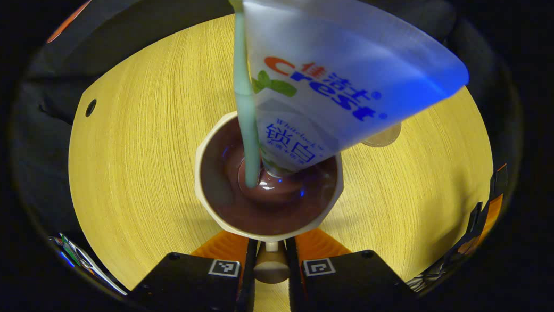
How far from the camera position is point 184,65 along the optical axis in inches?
9.50

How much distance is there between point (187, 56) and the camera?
0.240 metres

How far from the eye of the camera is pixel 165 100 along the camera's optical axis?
0.772ft

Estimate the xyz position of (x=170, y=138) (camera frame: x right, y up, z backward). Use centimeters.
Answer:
(-16.4, 2.8, -22.3)

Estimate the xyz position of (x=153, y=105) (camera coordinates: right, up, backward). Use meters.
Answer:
(-0.222, 0.101, -0.234)

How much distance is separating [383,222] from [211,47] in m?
0.448

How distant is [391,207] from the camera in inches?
8.12

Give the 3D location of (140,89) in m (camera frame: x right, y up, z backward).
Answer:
(-0.278, 0.150, -0.236)

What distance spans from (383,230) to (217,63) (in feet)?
1.363

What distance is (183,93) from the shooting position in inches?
9.40

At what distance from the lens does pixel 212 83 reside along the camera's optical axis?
0.241 meters

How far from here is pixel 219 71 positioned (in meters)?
0.243

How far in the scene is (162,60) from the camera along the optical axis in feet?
0.767

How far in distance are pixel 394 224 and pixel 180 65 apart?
490 mm

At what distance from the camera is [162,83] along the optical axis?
23.9 cm

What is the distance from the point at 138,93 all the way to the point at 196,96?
150mm
